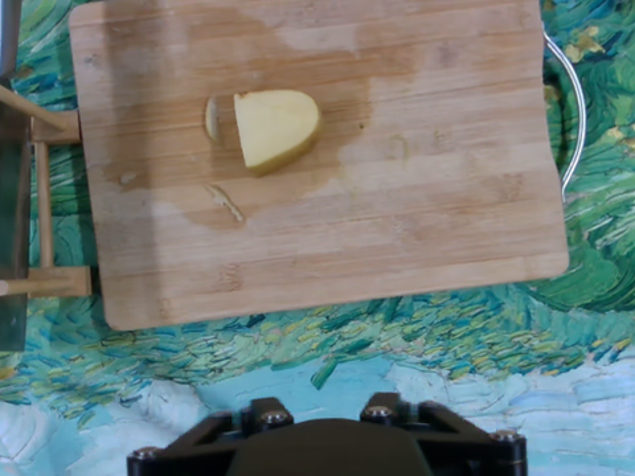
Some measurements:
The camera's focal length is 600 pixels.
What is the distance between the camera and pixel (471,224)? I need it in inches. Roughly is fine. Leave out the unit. 17
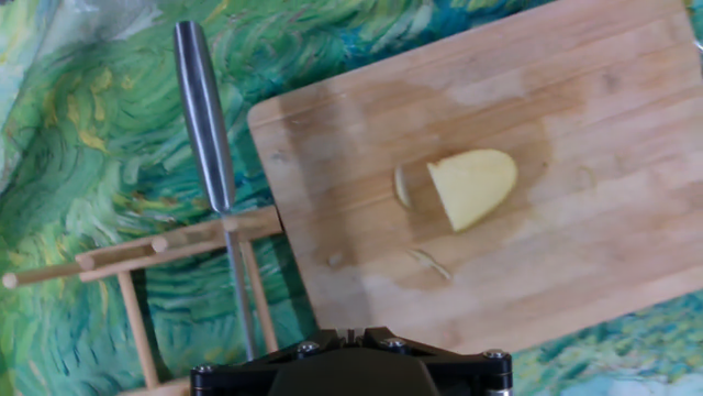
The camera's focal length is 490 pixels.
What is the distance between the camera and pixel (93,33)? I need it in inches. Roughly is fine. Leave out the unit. 15
